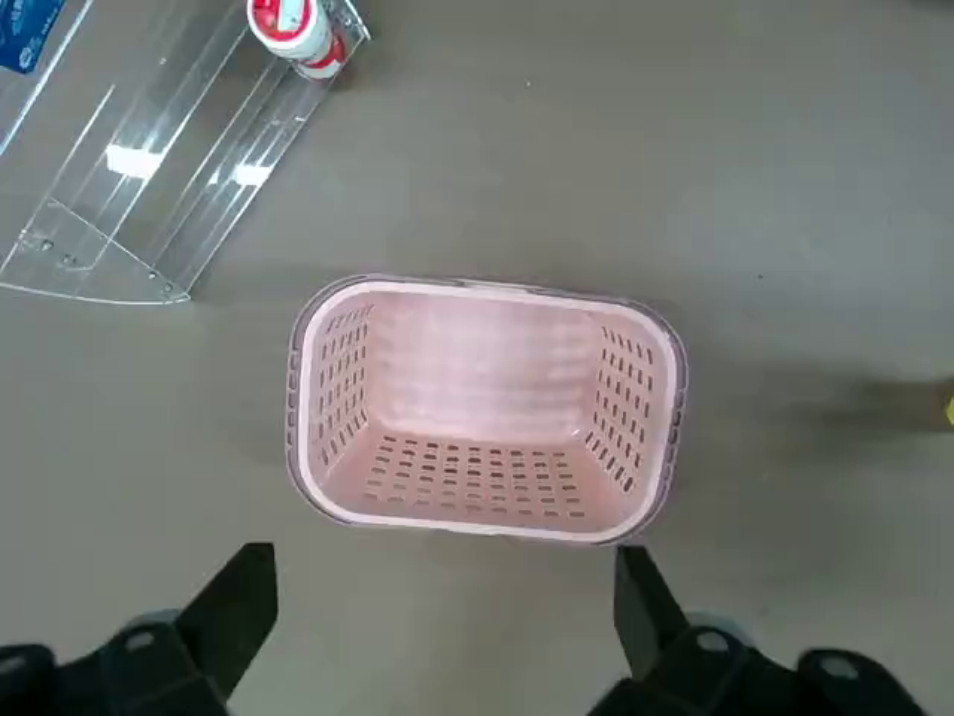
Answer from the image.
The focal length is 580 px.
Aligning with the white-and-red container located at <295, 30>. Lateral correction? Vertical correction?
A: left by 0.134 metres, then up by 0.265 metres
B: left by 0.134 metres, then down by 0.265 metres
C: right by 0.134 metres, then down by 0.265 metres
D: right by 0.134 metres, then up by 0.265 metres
A
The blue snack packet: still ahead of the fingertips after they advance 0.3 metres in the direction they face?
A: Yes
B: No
B
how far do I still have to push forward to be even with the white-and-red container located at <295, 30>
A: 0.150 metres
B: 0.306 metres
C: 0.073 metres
B
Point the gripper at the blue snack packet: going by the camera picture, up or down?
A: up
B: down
A
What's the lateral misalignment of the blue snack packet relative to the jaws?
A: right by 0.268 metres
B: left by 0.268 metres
B
